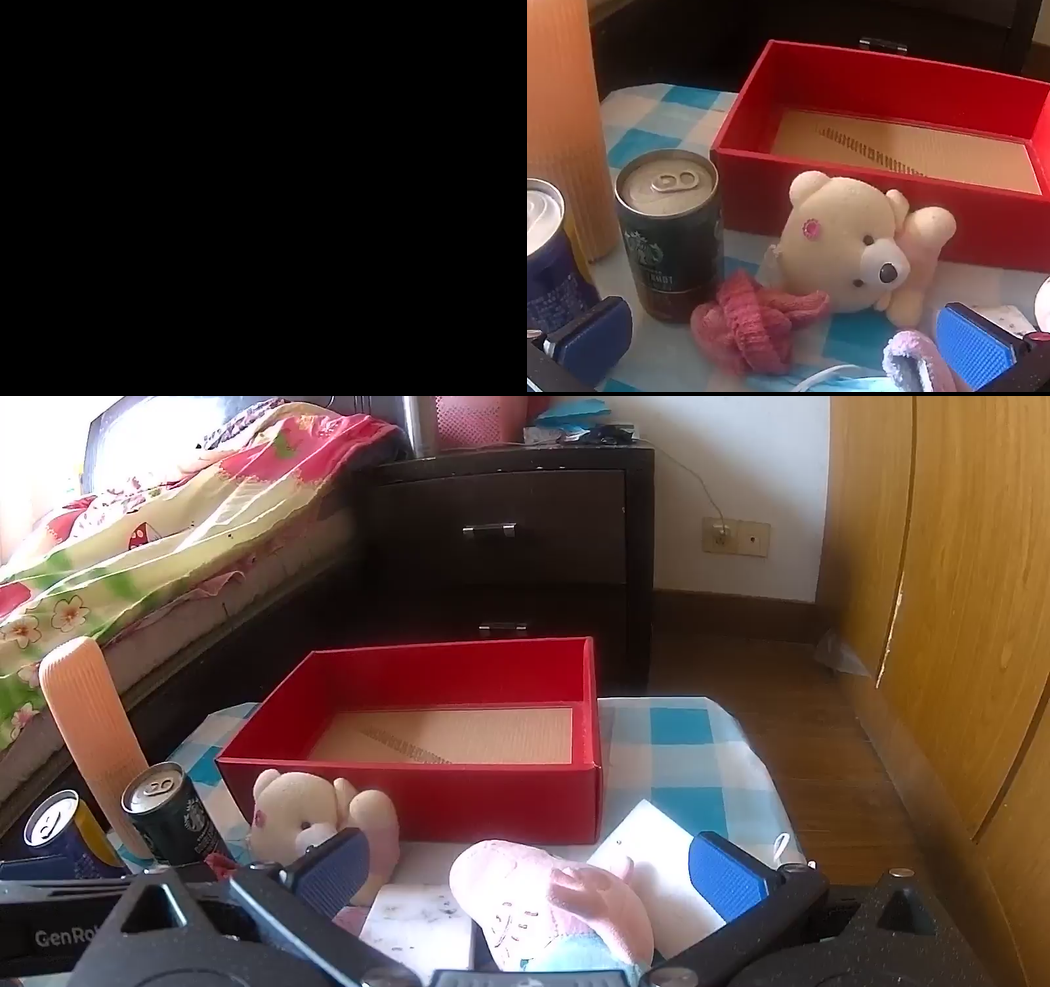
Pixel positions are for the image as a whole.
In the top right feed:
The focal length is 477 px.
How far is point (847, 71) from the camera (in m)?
0.43
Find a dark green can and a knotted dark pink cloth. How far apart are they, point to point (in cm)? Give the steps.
Dark green can: pixel (671, 231), depth ≈ 21.9 cm
Knotted dark pink cloth: pixel (750, 320), depth ≈ 22.7 cm
Gap across the image ≈ 5.8 cm
Depth gap = 22.7 - 21.9 = 0.8 cm
Total distance = √(gap across the image² + depth gap²) = √(5.8² + 0.8²) = 5.9 cm
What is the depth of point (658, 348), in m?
0.26
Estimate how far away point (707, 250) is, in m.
0.24
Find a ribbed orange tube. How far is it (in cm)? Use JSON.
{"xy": [547, 99], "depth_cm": 21.6}
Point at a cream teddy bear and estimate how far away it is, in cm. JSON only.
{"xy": [863, 242], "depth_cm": 26.0}
